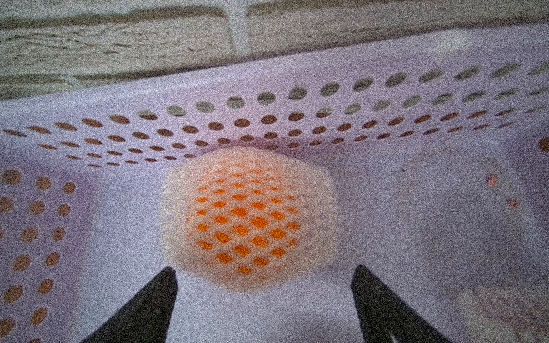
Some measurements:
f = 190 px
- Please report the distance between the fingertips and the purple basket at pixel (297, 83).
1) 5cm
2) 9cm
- 2)
